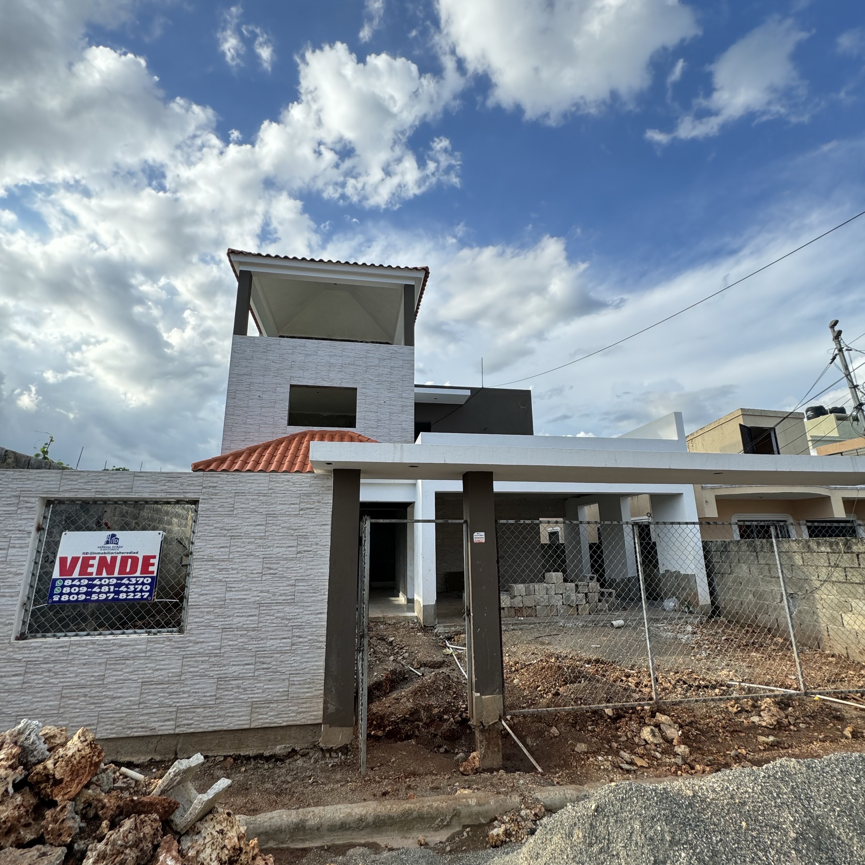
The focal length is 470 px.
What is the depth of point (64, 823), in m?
2.441
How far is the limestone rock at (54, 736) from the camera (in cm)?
280.9
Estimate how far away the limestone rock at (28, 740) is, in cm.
265.8
